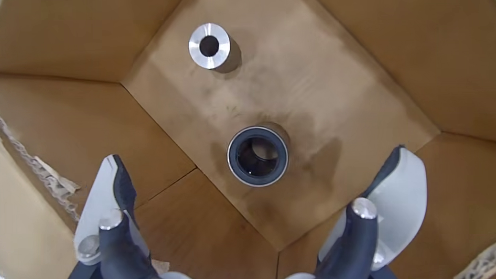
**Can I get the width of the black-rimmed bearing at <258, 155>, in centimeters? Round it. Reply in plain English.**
Width-wise, the black-rimmed bearing at <258, 155> comes in at 5 centimeters.

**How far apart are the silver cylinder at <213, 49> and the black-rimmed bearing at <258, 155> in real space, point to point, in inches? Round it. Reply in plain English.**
The 3D distance between the silver cylinder at <213, 49> and the black-rimmed bearing at <258, 155> comes to 4 inches.

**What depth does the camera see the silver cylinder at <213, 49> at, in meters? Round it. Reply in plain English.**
The camera sees the silver cylinder at <213, 49> at a depth of 0.21 meters.

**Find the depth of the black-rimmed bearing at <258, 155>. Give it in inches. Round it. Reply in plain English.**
The z-distance from the camera to the black-rimmed bearing at <258, 155> is 9 inches.

